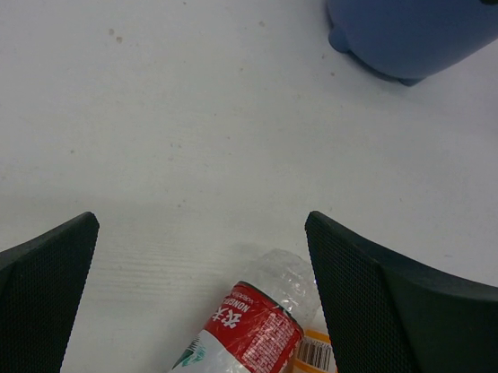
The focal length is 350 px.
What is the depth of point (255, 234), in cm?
32.3
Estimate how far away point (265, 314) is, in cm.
23.9
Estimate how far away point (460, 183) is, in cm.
44.7
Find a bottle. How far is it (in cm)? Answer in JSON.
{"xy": [241, 352], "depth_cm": 22.4}
